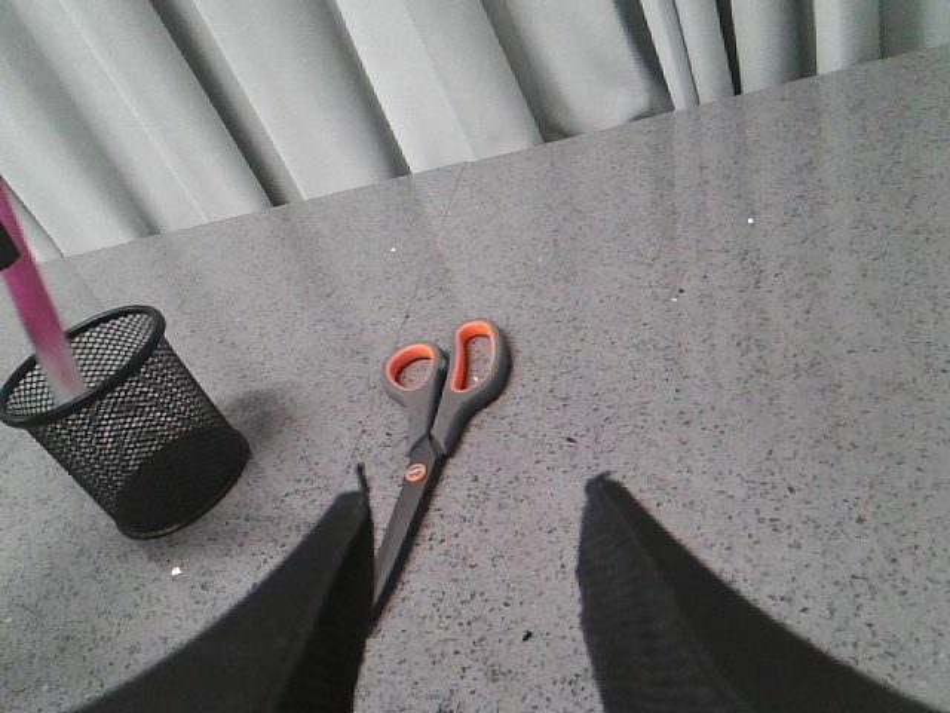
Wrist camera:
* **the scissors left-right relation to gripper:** left
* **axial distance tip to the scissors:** 0.256 m
